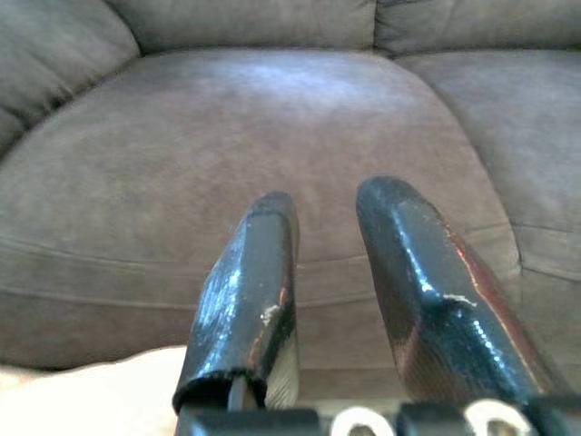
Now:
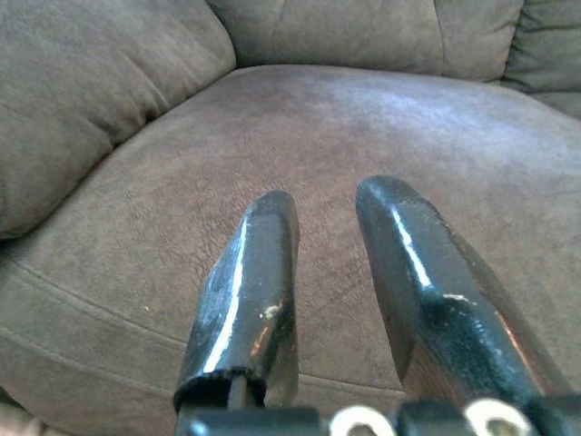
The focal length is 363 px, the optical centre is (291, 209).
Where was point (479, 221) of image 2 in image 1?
[309, 148]
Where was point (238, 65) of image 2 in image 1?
[141, 54]
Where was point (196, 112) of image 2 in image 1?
[98, 96]
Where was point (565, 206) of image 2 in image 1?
[371, 133]
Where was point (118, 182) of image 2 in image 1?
[33, 154]
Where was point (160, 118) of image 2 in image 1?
[67, 105]
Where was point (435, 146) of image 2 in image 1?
[286, 102]
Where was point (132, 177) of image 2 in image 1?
[44, 150]
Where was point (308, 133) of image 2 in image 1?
[188, 103]
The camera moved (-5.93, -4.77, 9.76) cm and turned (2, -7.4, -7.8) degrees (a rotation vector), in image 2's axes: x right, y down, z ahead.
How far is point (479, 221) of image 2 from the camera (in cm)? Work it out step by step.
Same point in image 1: (309, 148)
Lens distortion: small
Without the rotation = (309, 148) rotated by (-2, 7.4, 7.8) degrees = (364, 166)
Parallax in x = 364 - 479 = -115 px
Pixels from centre = 364 - 291 = 73 px
Depth = (focal length × move right - pixels from centre × move ahead) / parallax = (363 × (-5.93) - 73 × 9.76) / (-115) = (-2152.59 - 712.48) / (-115) = -2865.07 / (-115) = 24.9 cm
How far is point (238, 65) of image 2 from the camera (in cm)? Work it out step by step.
Same point in image 1: (141, 54)
Lens distortion: small
Without the rotation = (141, 54) rotated by (-2, 7.4, 7.8) degrees = (215, 60)
Parallax in x = 215 - 238 = -23 px
Pixels from centre = 215 - 291 = -76 px
Depth = (focal length × move right - pixels from centre × move ahead) / parallax = (363 × (-5.93) - (-76) × 9.76) / (-23) = (-2152.59 - (-741.76)) / (-23) = -1410.83 / (-23) = 61.3 cm
